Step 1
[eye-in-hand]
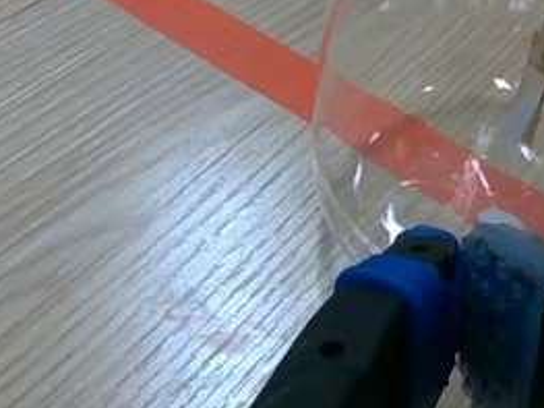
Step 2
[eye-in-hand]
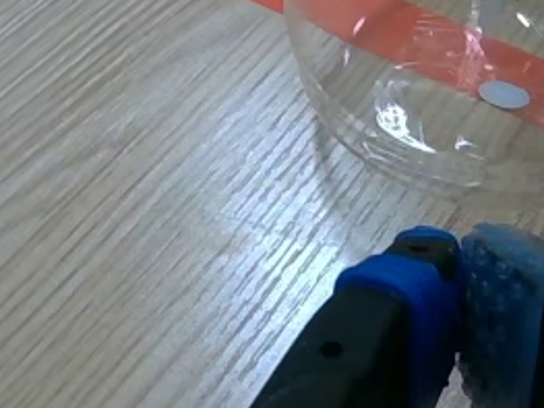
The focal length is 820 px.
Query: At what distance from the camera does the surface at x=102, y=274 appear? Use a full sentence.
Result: The range from the camera to the surface at x=102, y=274 is 17.9 cm.
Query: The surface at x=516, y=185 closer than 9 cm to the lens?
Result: no
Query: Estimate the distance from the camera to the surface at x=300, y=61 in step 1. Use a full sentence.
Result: From the lens, the surface at x=300, y=61 in step 1 is about 24.0 cm away.
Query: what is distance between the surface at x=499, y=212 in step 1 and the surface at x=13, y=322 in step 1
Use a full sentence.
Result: The Euclidean distance from the surface at x=499, y=212 in step 1 to the surface at x=13, y=322 in step 1 measures 11.4 cm.
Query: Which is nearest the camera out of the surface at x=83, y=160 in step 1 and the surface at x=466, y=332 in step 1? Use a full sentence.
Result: Comparing the surface at x=83, y=160 in step 1 with the surface at x=466, y=332 in step 1, the nearer to the camera is the surface at x=466, y=332 in step 1.
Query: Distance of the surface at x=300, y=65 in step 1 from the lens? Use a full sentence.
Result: The camera is separated from the surface at x=300, y=65 in step 1 by 23.8 cm.
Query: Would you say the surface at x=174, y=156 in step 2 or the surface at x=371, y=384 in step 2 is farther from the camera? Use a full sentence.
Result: Of the surface at x=174, y=156 in step 2 and the surface at x=371, y=384 in step 2, the more remote from the camera is the surface at x=174, y=156 in step 2.
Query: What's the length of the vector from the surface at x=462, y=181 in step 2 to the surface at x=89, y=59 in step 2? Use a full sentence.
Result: The surface at x=462, y=181 in step 2 and the surface at x=89, y=59 in step 2 are 10.2 cm apart.
